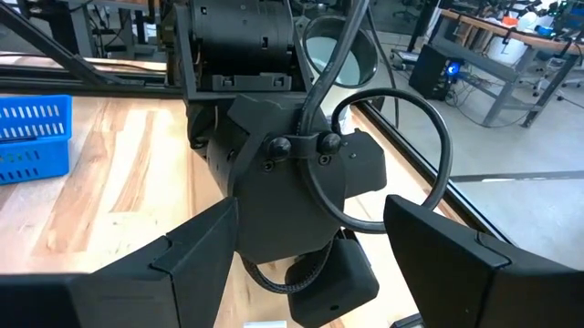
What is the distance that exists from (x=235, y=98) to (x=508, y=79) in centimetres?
339.8

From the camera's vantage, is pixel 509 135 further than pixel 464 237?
Yes

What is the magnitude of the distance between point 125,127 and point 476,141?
9.593 feet

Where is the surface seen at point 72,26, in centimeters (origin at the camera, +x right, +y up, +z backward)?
(-94.2, 58.6, -127.4)

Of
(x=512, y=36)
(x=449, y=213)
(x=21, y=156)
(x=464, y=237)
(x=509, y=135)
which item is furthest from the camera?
(x=509, y=135)

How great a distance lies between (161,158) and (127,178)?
0.06 metres

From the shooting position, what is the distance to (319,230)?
150 millimetres

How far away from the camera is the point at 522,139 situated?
112.35 inches

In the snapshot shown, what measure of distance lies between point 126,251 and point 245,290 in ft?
0.40

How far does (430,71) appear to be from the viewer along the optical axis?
10.542 ft

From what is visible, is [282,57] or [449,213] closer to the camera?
[282,57]

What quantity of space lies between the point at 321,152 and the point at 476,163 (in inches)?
103.61

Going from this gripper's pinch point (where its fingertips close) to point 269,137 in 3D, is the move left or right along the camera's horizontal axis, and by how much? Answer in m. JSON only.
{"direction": "left", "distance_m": 0.019}

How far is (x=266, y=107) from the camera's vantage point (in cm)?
13.1

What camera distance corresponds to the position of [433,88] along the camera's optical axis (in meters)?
3.18

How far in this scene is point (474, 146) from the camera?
8.447 feet

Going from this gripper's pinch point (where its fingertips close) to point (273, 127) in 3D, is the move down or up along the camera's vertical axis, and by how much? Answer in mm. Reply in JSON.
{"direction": "up", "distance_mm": 33}

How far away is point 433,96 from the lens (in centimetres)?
323.3

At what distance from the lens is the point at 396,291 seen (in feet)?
0.99

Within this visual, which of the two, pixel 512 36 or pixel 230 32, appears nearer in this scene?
pixel 230 32

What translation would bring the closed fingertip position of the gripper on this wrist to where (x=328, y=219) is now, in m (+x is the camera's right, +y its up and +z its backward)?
(0.009, -0.010, -0.040)

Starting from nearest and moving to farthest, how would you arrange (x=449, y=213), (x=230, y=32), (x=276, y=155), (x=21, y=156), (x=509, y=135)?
(x=276, y=155) → (x=230, y=32) → (x=21, y=156) → (x=449, y=213) → (x=509, y=135)

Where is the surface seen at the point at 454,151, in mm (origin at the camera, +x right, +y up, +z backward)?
(1346, 85, -2421)

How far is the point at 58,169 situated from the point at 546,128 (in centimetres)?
416.2

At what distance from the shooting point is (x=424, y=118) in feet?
9.34

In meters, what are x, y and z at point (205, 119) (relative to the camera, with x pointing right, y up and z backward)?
(-0.055, 0.028, -0.194)

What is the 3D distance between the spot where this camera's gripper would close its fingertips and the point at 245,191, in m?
0.04
